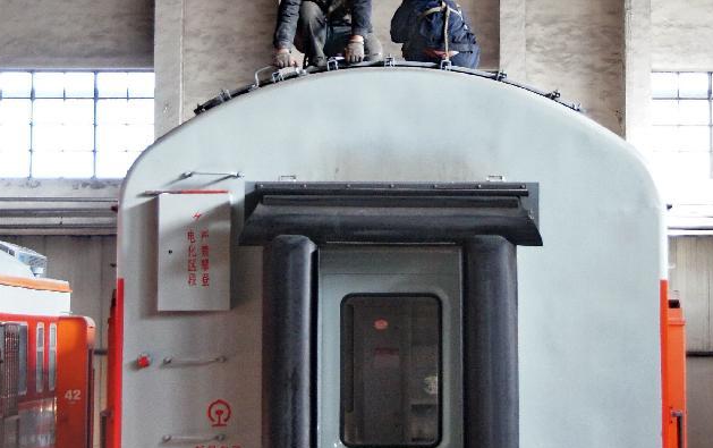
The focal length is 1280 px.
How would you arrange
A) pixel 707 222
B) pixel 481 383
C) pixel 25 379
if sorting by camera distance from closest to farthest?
pixel 481 383 → pixel 25 379 → pixel 707 222

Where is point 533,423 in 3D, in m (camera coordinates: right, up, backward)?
(0.82, -0.92, -5.92)

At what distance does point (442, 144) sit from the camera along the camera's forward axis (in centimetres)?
612

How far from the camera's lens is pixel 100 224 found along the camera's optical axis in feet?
68.6

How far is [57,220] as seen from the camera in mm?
21249

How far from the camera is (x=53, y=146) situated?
21362mm

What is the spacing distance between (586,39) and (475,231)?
52.2ft

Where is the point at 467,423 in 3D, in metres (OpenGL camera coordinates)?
(0.49, -0.89, -5.70)

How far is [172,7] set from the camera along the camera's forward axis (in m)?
20.9

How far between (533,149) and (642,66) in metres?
15.3

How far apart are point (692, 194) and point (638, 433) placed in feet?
52.3

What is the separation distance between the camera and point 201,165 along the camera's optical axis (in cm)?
618

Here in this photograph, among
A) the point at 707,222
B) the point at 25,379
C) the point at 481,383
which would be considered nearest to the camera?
the point at 481,383

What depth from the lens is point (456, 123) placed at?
6.15m

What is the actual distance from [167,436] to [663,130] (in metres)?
16.5

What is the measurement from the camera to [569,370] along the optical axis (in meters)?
5.95

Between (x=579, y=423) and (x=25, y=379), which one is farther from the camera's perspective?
(x=25, y=379)

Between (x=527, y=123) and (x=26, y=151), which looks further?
(x=26, y=151)

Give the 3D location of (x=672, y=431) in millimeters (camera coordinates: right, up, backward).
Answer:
(1529, -1003, -6176)

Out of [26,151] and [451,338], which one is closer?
[451,338]

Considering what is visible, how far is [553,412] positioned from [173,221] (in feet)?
6.52

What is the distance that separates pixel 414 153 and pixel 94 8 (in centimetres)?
1624

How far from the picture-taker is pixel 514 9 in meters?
20.9
